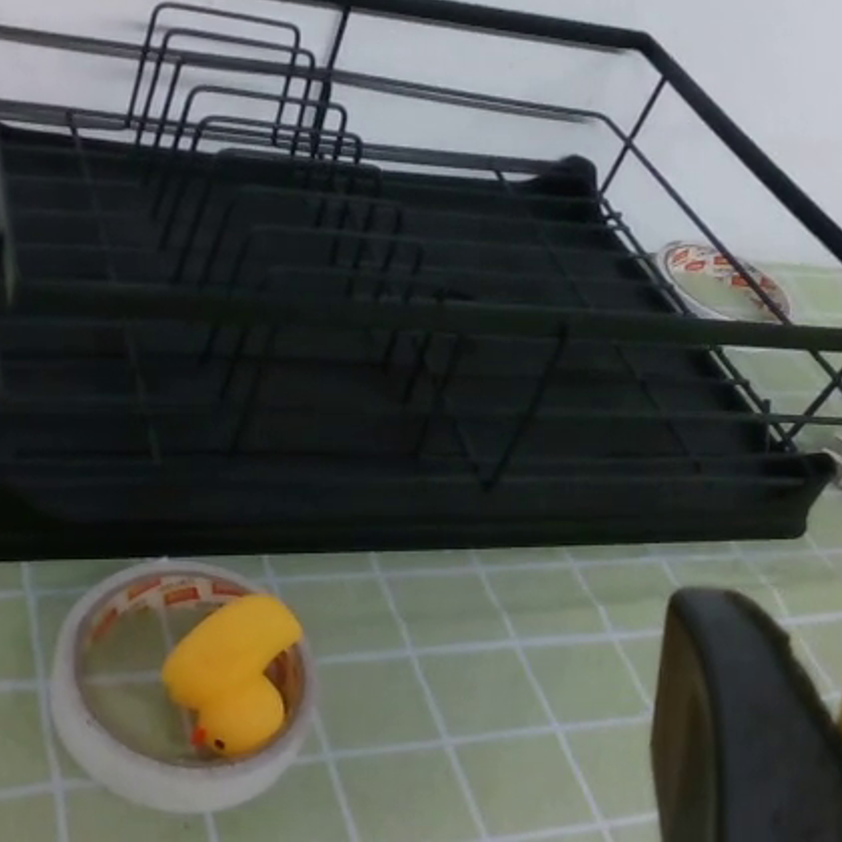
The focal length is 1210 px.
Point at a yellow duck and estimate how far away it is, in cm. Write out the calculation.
Location: (215, 670)
Opposite edges: (210, 614), (273, 735)
Span in the image = sqrt((273 - 210)**2 + (735 - 614)**2) = 136 px
True span ~ 4.8 cm
Distance = focal length * true span / span in the image = 1210 * 4.8 / 136 = 42.7 cm
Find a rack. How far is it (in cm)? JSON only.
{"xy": [267, 295], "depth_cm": 43.7}
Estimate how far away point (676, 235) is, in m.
0.88
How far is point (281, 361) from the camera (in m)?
0.61
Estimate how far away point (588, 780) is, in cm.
47.9
